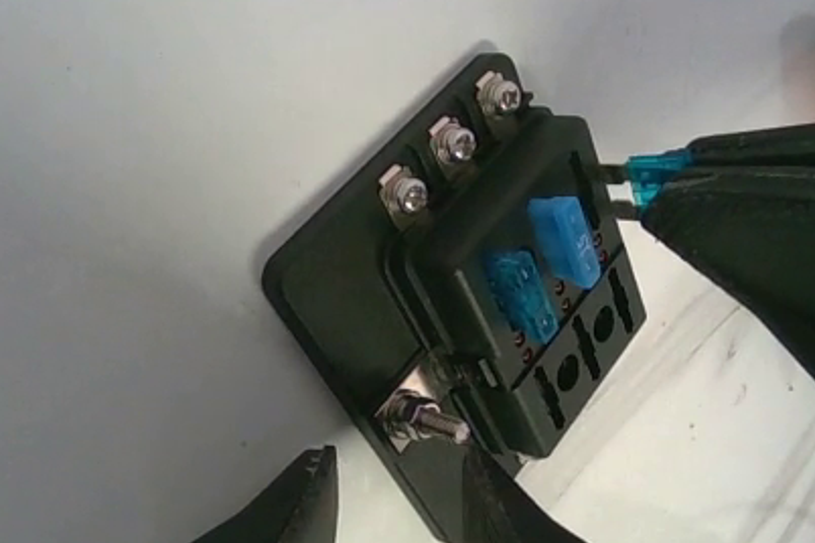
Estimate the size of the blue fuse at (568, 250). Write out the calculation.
True size: about 1.7 cm
Endpoints: (551, 199), (580, 286)
Size in the image = sqrt((580 - 551)^2 + (286 - 199)^2) = 92 px
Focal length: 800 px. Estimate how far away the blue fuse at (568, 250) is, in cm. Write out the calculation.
Distance = focal length * true size / size in the image = 800 * 1.7 / 92 = 14.8 cm
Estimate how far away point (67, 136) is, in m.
0.106
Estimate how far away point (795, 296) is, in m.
0.137
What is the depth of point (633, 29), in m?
0.191
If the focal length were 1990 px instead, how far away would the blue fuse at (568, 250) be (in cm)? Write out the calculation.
Distance = focal length * true size / size in the image = 1990 * 1.7 / 92 = 36.8 cm
